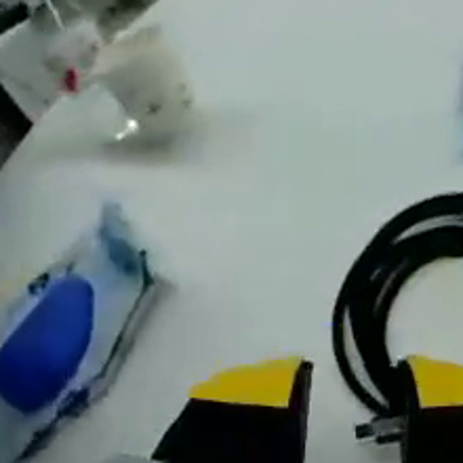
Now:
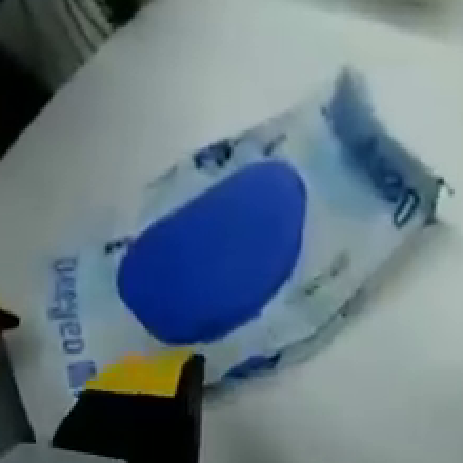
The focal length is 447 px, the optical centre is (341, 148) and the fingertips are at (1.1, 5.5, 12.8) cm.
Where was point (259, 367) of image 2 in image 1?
[76, 403]
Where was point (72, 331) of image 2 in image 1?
out of view
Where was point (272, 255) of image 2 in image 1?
[77, 336]
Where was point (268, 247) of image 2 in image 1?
[74, 331]
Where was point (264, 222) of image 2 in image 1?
[70, 316]
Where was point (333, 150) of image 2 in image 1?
[103, 258]
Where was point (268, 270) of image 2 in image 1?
[76, 345]
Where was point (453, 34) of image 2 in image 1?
[181, 158]
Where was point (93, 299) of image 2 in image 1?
out of view
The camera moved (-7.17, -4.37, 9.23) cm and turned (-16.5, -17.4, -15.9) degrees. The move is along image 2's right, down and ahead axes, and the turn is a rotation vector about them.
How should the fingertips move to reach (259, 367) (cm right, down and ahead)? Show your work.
Match in image 1: (76, 403)
Lens distortion: too large to triangulate
Depth ≈ 15.9 cm
Right of the camera ≈ -3.2 cm
Down from the camera ≈ 8.6 cm
From the fingertips = (right, down, depth) − fingertips = (-3.2, 8.6, 15.9) − (1.1, 5.5, 12.8) = (-4.3, 3.1, 3.1) cm
Between the fingers? no
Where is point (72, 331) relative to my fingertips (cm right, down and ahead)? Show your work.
Match in image 1: out of view, so can't triangulate
Depth ≈ 19.0 cm
Right of the camera ≈ -14.2 cm
Down from the camera ≈ 9.6 cm
From the fingertips = (right, down, depth) − fingertips = (-14.2, 9.6, 19.0) − (1.1, 5.5, 12.8) = (-15.3, 4.1, 6.2) cm
Between the fingers? no
